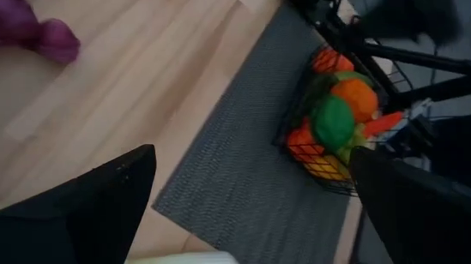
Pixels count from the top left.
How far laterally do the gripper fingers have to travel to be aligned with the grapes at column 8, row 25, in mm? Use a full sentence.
Measured left/right from the fingertips, the grapes at column 8, row 25 sits 227 mm to the left.
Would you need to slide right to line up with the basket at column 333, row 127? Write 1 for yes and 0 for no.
1
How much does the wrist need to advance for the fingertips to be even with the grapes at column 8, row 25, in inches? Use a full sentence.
The forward offset of the grapes at column 8, row 25 from the gripper's fingertips along the tool axis is 7.1 in.
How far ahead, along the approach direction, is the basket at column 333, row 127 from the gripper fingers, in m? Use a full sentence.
The remaining forward travel before the fingers are even with the basket at column 333, row 127 is 0.275 m.
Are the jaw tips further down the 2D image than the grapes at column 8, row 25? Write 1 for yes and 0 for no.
1.
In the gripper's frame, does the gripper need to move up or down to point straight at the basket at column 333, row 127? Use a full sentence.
In the gripper's frame, the vertical direction toward the basket at column 333, row 127 is down.
